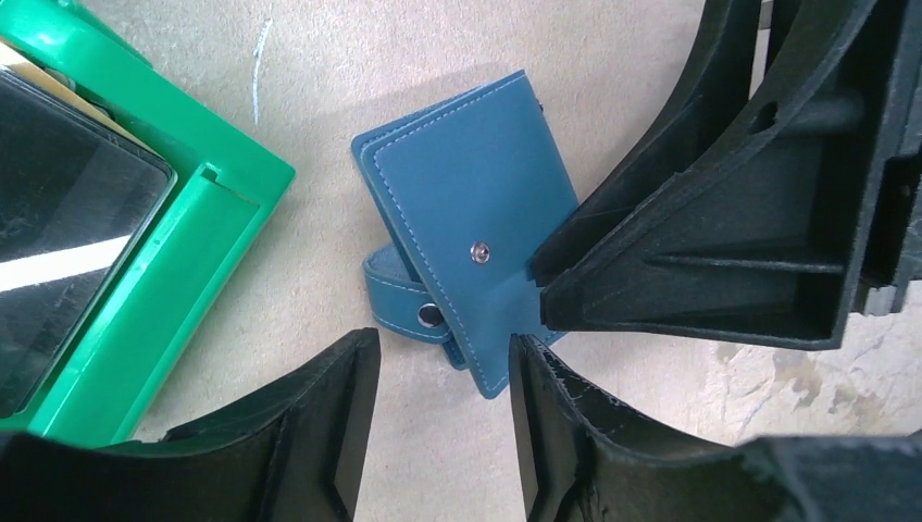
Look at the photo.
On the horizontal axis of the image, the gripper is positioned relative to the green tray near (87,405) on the right.
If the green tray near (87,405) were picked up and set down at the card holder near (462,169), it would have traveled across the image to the right.
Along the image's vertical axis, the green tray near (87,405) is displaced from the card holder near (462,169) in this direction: down.
